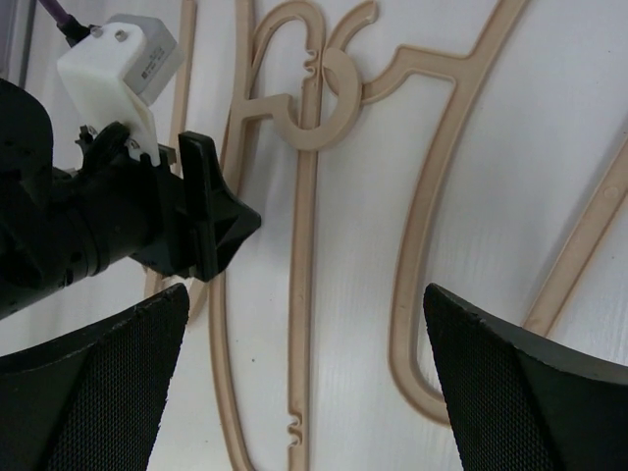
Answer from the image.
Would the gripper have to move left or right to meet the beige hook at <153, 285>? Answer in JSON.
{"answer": "left"}
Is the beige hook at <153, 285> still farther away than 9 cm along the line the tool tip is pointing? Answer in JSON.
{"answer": true}
